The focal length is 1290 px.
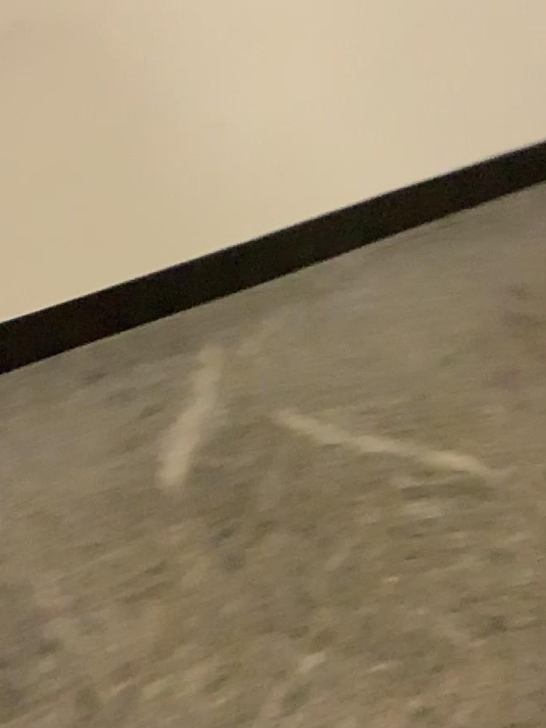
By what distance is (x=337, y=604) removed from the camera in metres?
1.64

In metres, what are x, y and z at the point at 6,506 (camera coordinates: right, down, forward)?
(-0.35, 0.19, 1.75)

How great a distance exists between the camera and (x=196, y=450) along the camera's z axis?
72.1 inches

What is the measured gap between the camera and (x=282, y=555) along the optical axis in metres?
1.69

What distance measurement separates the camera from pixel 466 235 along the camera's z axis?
2217 mm

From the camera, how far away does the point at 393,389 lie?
193cm

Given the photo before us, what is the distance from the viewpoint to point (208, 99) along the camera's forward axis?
1829 mm

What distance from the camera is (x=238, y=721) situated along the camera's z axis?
1.52 metres

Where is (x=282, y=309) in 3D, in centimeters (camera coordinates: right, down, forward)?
(2, -9, 206)

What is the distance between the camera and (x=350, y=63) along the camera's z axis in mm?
1922

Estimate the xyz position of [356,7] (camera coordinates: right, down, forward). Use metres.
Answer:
(0.12, -0.52, 1.86)

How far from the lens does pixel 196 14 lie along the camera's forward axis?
173 cm
